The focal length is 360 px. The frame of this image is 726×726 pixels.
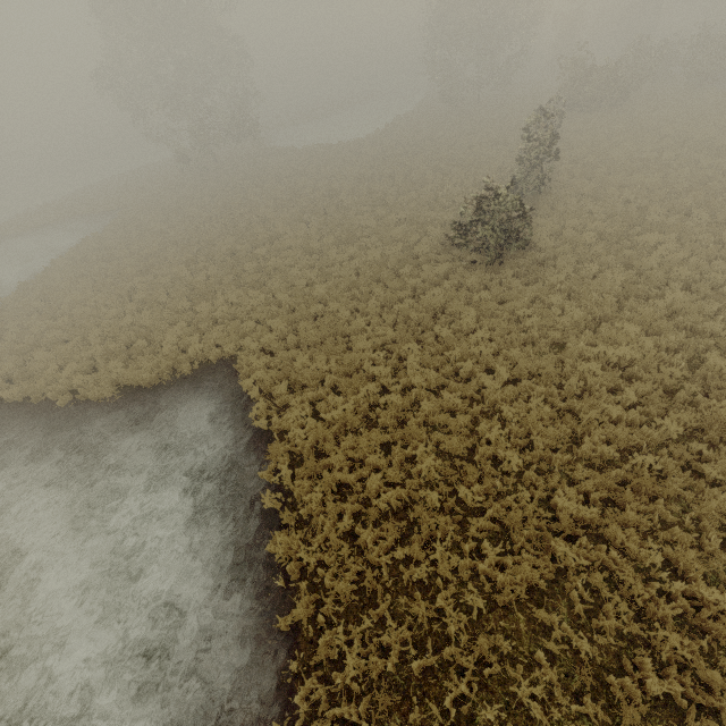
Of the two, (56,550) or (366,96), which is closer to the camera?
(56,550)

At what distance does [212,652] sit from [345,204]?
2273cm

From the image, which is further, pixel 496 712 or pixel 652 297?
pixel 652 297

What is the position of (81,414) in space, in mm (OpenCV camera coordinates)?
(-9841, 1802, 12672)

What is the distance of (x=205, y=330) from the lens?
49.1 ft

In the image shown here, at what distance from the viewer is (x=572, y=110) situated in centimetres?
3033

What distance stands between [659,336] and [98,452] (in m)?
17.1

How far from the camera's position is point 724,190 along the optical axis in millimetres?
15781

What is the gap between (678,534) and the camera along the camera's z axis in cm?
648

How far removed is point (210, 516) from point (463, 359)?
7.99 m

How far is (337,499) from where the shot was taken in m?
8.47

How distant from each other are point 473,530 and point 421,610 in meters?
1.83

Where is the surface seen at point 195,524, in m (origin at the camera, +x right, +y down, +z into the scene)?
(-4.06, 3.92, 8.81)

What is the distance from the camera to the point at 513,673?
556cm

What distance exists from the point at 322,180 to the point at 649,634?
100 ft

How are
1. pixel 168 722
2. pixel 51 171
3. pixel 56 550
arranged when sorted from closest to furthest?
pixel 168 722, pixel 56 550, pixel 51 171

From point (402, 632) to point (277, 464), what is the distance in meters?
4.79

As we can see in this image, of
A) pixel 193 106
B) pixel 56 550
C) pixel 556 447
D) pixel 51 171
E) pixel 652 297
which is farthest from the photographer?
pixel 51 171

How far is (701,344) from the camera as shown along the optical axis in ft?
32.1

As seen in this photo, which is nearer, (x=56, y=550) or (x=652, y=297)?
(x=56, y=550)

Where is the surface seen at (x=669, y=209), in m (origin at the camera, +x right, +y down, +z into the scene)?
(13.08, -6.55, 15.47)

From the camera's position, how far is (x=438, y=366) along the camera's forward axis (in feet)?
36.2

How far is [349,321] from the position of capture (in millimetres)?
13719
